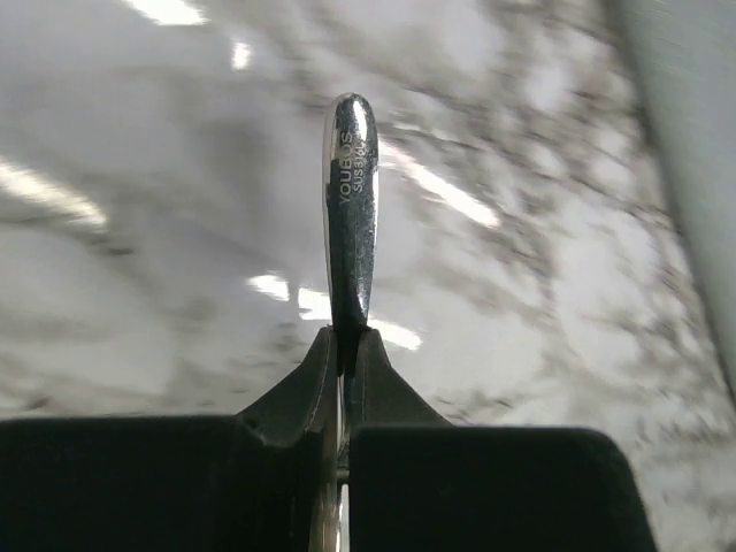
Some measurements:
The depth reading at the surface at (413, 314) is 20.5 cm.
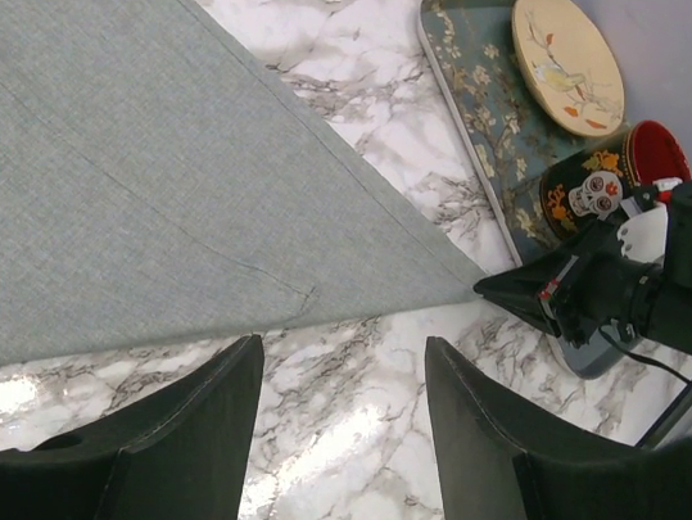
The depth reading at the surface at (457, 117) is 52.7 cm.
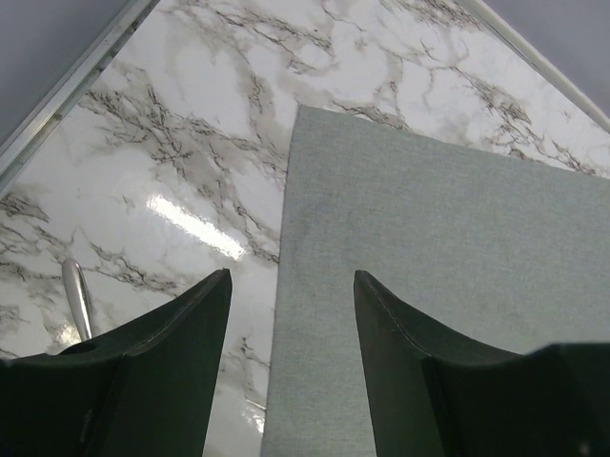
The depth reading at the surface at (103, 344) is 7.8 cm.
